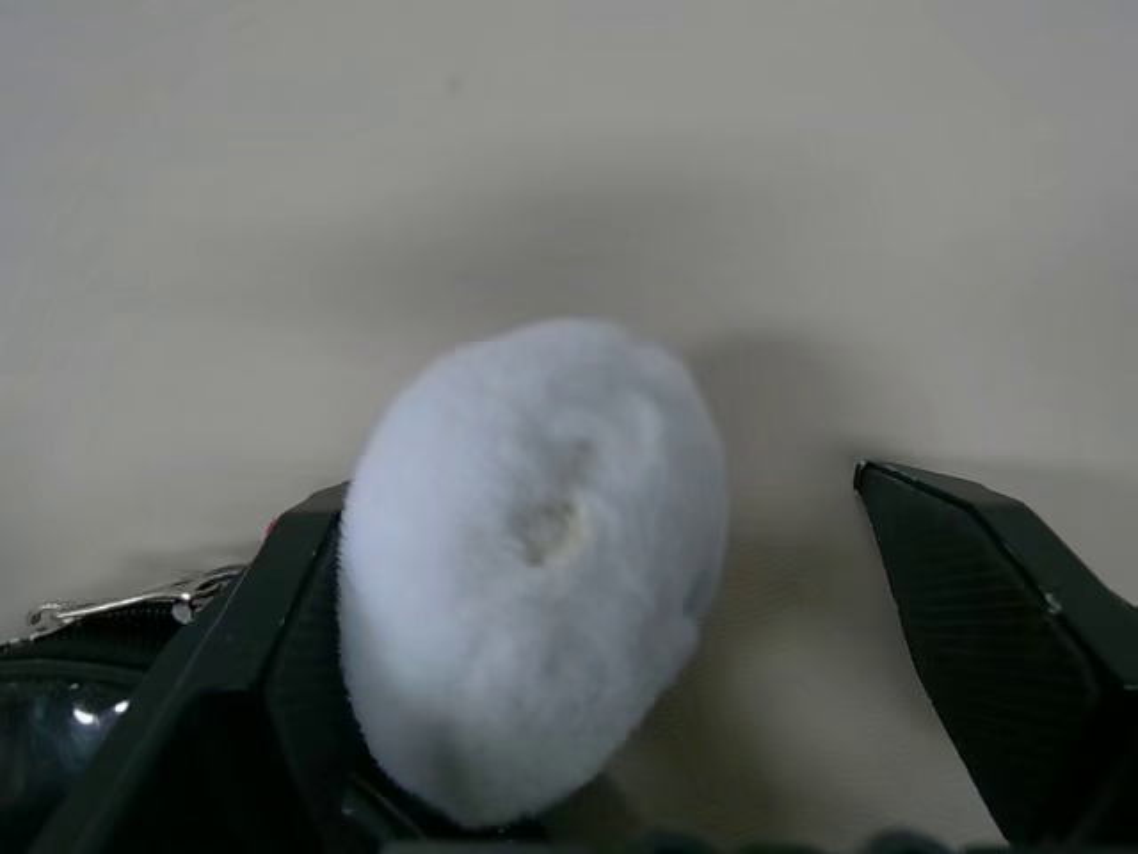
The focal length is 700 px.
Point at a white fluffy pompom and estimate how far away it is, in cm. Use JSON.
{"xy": [536, 511], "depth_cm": 6.8}
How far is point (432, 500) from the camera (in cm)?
6.7
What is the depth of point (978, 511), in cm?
7.6
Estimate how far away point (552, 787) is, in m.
0.07
